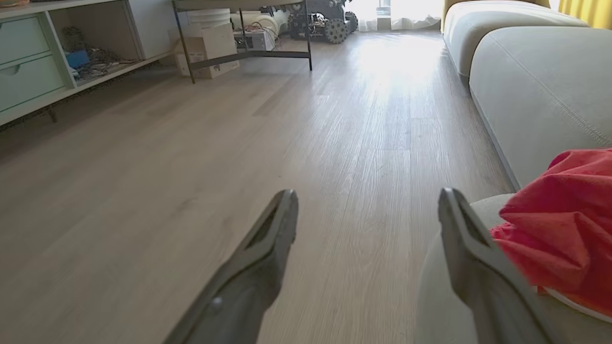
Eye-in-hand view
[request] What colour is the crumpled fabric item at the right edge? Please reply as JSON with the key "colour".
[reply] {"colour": "red"}
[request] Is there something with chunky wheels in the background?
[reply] Yes, a dark object with chunky wheels stands on the floor at the far end.
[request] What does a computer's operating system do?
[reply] It manages the computer's hardware and lets other programs run on it.
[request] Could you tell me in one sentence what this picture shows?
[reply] A low view across a wooden-looking floor in a living space, with two dark gripper fingers in front, pale upholstered seating on the right, and a cabinet and a table on the left.
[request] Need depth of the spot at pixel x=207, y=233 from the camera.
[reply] About 1.01 m
